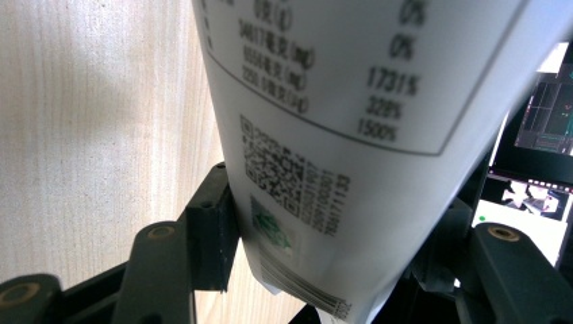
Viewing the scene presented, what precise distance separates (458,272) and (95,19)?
16.9cm

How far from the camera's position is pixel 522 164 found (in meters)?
1.424

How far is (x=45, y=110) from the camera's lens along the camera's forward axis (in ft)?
0.407

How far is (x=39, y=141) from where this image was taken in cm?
12.5

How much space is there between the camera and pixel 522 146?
1422 millimetres

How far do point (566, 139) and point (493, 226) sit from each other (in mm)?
1748

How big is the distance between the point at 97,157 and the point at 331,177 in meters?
0.138

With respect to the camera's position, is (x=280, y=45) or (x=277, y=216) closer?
(x=280, y=45)

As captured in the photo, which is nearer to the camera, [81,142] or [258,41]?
[258,41]

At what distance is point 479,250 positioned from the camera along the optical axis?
0.066 metres

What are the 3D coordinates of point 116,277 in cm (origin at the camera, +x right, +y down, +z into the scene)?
(-3.9, 2.7, 6.7)

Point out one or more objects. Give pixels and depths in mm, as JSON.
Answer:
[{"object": "printed pouch", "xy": [338, 135], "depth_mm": 48}]

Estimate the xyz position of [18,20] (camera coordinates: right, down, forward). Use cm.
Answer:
(-10.2, -5.3, 11.1)

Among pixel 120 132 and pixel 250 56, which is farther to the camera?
pixel 120 132

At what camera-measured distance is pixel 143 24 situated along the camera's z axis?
0.488ft

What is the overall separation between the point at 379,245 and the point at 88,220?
14.9cm

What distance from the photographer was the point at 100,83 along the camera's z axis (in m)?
0.139

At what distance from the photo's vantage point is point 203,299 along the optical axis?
238 millimetres
